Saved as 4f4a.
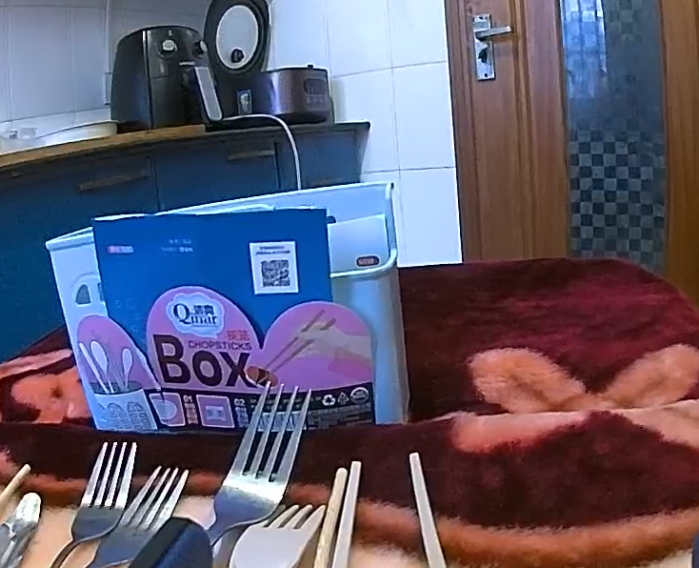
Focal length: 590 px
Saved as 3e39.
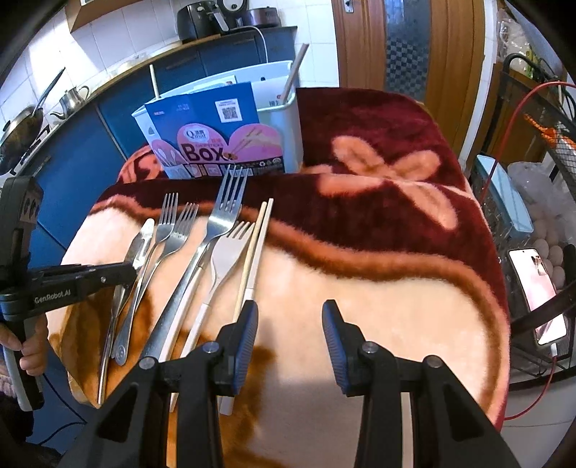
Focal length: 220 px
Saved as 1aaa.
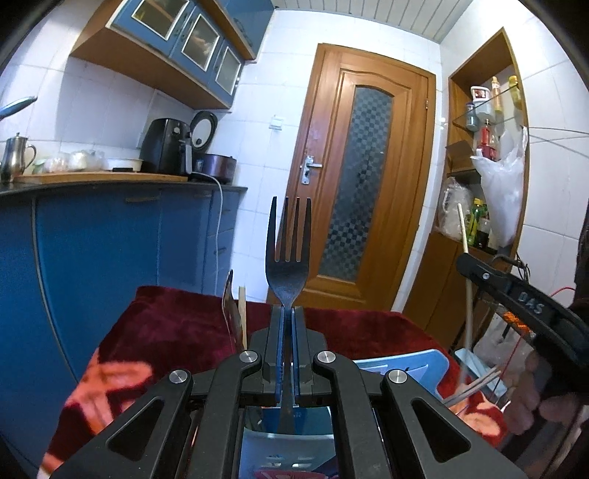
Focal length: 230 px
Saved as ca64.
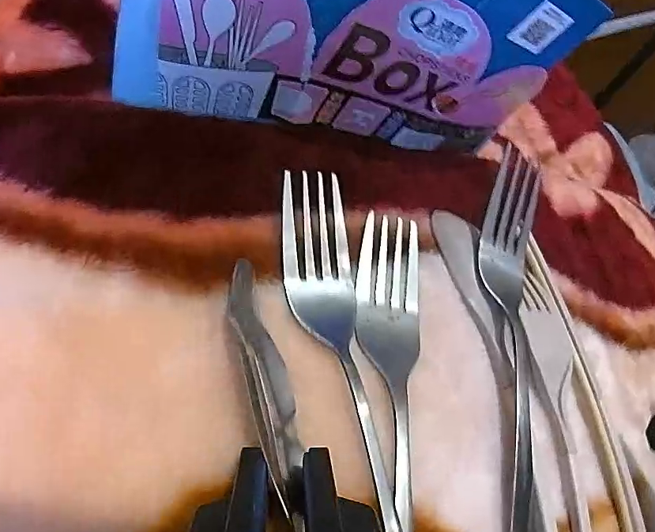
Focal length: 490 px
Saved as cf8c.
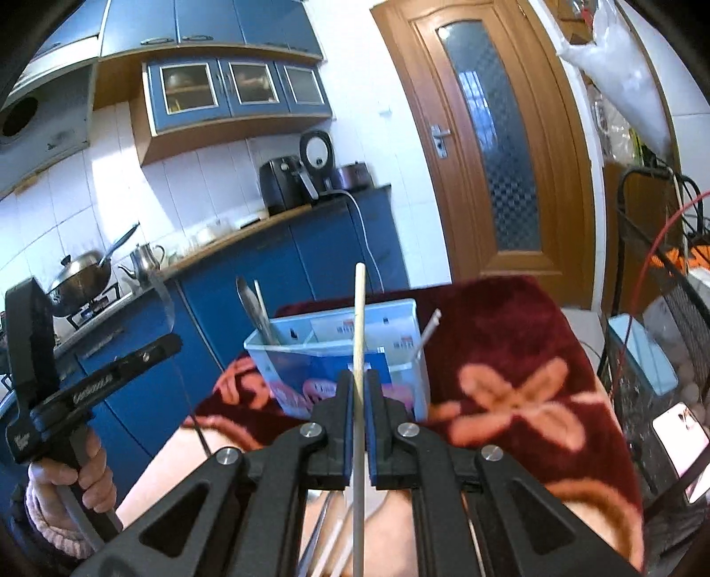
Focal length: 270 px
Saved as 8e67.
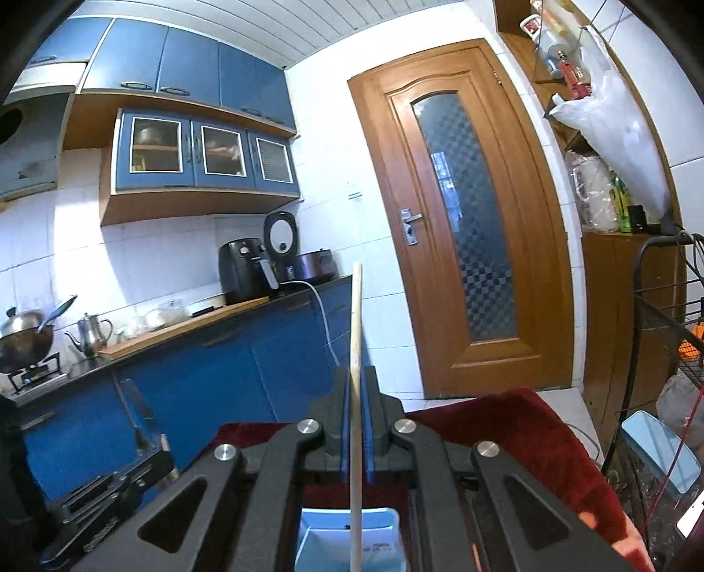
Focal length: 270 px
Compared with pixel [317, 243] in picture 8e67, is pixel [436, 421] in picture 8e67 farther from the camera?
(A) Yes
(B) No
B
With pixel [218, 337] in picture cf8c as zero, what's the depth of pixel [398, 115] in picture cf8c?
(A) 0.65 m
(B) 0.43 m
B
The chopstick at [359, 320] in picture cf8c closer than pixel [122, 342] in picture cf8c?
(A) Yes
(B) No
A
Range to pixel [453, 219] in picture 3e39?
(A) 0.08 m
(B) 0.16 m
B
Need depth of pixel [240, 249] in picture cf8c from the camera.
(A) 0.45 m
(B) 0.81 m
B
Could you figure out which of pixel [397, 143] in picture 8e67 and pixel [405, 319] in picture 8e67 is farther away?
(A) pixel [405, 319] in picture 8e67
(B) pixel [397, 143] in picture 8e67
A
